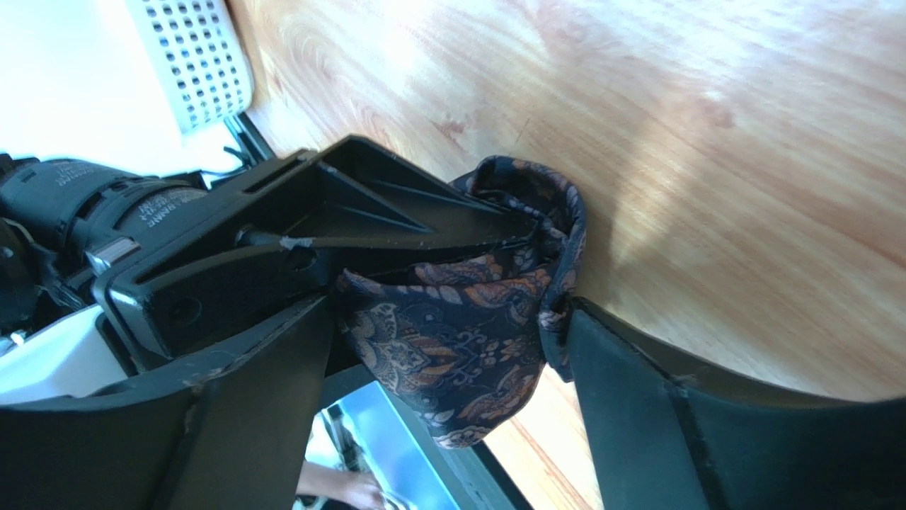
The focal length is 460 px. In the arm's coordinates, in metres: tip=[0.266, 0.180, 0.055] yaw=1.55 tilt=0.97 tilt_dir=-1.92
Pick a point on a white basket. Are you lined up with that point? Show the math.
White basket: pixel (202, 52)
Going straight down, the gripper lands at: (546, 256)
Gap right in the picture ≈ -0.398 m
Gap up in the picture ≈ 0.016 m
Picture right, in the arm's axes = (cos(yaw), sin(yaw)) = (cos(1.55), sin(1.55)) = (0.021, 1.000)
Picture up, in the arm's axes = (-sin(yaw), cos(yaw)) = (-1.000, 0.021)
Move = gap right × picture right + gap up × picture up = -0.398 × (0.021, 1.000) + 0.016 × (-1.000, 0.021) = (-0.024, -0.398) m
Target = tip + move = (0.266, 0.180) + (-0.024, -0.398) = (0.242, -0.218) m
Distance to move = √((-0.024)² + (-0.398)²) = 0.399 m
Lined up (within 0.02 m)? 0.399 ≥ 0.02, so no
